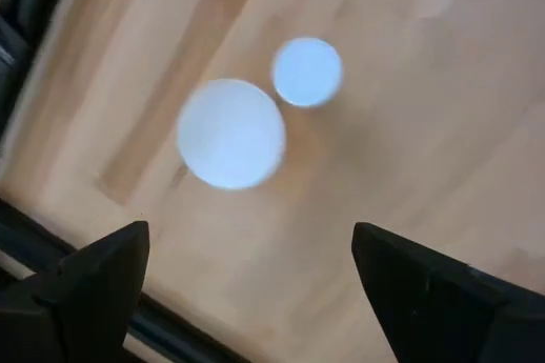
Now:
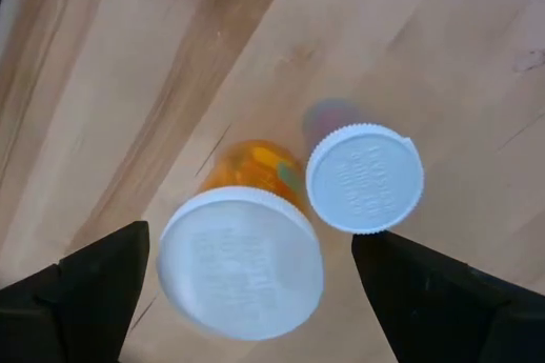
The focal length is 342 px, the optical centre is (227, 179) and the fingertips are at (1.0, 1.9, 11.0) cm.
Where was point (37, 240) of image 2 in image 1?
[73, 177]
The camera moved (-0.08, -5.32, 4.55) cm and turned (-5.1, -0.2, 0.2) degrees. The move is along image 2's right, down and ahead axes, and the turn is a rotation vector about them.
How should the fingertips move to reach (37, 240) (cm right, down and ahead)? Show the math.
Match in image 1: (73, 177)
Lens distortion: small
With the camera's turn undone = (73, 177) rotated by (5.1, 0.2, -0.2) degrees = (74, 147)
Disparity in y = 147 - 240 = -93 px
Pixels from centre = 147 - 179 = -32 px
Depth = (focal length * move down - pixels from centre * move ahead) / disparity = (342 * (-5.32) - (-32) * 4.55) / (-93) = (-1819.44 - (-145.6)) / (-93) = -1673.84 / (-93) = 18.0 cm
Right of the camera = (x - centre x) * depth / focal length = (37 - 227) * 18.0 / 342 = -10.0 cm
Down from the camera = (y - centre y) * depth / focal length = (240 - 179) * 18.0 / 342 = 3.2 cm
Offset = (right, down, depth) - fingertips = (-10.0, 3.2, 18.0) - (1.0, 1.9, 11.0) = (-11.0, 1.3, 7.0) cm
Would the fingertips close on that exact spot? no
